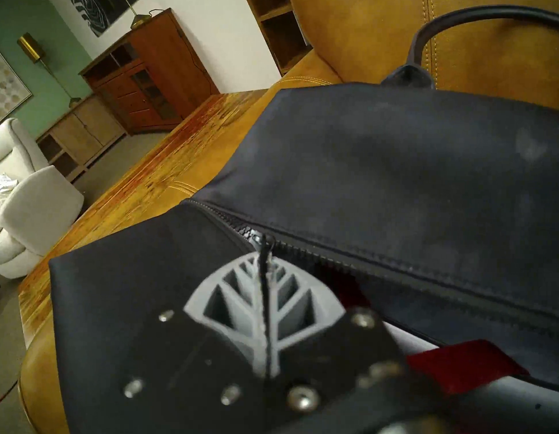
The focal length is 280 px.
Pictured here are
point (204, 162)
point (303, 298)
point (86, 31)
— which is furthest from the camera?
point (86, 31)

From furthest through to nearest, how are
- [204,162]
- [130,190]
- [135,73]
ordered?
[135,73] > [130,190] > [204,162]

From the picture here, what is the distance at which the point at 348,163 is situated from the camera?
0.405 feet

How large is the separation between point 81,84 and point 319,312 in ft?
14.438

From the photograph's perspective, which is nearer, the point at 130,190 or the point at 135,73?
the point at 130,190

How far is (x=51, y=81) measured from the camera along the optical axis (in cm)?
286.3

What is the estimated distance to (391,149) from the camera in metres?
0.114

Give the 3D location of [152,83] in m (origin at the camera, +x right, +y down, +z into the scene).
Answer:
(-1.096, -1.140, 2.191)

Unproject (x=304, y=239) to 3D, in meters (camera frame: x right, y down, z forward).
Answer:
(0.010, 0.010, 0.119)

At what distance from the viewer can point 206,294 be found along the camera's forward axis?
8.6cm

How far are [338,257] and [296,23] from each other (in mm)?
1833

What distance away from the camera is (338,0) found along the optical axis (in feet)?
1.205

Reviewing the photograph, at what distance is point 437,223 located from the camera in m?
0.099

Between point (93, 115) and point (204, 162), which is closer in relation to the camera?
point (204, 162)

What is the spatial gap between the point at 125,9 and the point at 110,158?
167.6 centimetres

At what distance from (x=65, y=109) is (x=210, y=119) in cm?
329.1

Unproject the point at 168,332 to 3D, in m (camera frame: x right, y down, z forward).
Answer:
(-0.028, 0.029, 0.069)

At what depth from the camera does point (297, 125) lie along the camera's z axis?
14.8cm

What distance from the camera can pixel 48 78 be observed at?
283.2 cm

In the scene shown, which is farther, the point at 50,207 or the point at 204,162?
the point at 50,207

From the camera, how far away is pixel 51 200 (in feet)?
6.031

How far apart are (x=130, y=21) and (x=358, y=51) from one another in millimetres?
2910

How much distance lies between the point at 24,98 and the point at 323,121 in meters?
4.203
